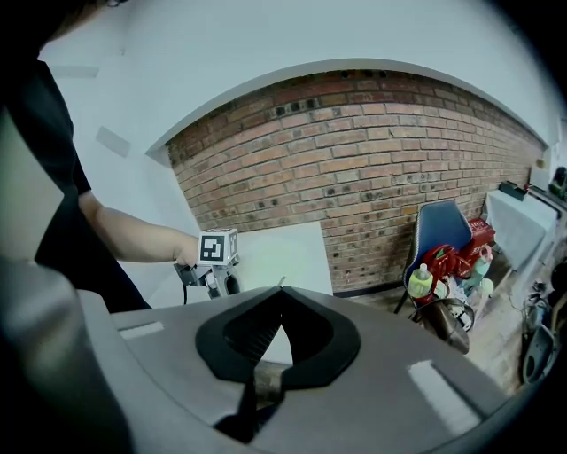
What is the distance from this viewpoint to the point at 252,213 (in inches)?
29.28

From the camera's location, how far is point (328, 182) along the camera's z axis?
1.997ft

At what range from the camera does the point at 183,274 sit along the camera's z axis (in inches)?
10.24

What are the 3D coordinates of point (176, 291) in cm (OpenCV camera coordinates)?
(-53.1, 34.4, 51.0)

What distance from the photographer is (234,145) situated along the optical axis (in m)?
0.582

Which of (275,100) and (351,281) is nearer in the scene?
(275,100)

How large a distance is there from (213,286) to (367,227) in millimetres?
769

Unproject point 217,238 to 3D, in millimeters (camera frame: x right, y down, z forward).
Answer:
(-138, 35, 258)

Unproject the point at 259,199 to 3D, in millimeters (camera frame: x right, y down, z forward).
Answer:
(-134, -122, 699)

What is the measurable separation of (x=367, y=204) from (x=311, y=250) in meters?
0.398

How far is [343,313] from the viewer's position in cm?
6.4

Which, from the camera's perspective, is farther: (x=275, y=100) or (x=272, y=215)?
(x=272, y=215)

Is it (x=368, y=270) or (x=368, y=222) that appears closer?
(x=368, y=222)

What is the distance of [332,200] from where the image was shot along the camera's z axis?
648mm

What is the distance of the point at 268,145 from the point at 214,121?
31.7 centimetres

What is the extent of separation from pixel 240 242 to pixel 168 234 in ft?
1.596

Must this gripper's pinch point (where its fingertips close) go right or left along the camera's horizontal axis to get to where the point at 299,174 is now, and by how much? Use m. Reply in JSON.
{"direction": "right", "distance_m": 0.077}

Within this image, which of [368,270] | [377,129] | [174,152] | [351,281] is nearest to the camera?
[377,129]

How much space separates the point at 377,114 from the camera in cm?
42.4

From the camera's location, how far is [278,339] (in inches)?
12.16

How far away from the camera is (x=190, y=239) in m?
0.265

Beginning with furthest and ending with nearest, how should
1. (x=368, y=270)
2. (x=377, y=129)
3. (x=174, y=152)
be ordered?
(x=368, y=270), (x=174, y=152), (x=377, y=129)

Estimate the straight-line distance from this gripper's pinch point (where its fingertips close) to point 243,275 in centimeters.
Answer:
44.8

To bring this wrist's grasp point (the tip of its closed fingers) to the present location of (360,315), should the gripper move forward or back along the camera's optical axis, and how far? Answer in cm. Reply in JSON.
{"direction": "back", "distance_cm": 4.6}

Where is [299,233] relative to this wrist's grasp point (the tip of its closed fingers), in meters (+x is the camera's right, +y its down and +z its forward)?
(0.080, 0.005, 0.544)

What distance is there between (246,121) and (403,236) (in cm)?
109.1

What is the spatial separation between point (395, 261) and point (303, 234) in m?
0.754
